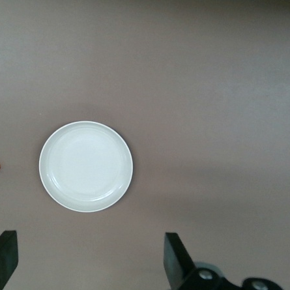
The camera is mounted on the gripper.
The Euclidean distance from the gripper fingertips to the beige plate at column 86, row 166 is 0.392 m.
